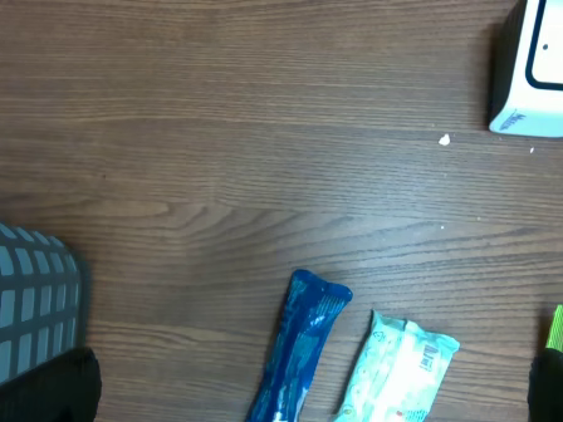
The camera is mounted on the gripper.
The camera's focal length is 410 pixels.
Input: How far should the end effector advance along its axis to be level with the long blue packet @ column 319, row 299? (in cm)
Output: The long blue packet @ column 319, row 299: 23.8 cm.
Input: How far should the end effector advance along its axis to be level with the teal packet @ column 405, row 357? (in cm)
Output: The teal packet @ column 405, row 357: 21.2 cm.
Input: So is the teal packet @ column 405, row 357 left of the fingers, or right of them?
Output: Right.
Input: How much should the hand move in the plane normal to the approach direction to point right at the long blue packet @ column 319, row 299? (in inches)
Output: Shift 0.4 in to the right and 6.0 in down.
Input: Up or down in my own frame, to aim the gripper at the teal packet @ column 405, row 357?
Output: To aim directly at the teal packet @ column 405, row 357, the end effector must shift, in its own frame, down.
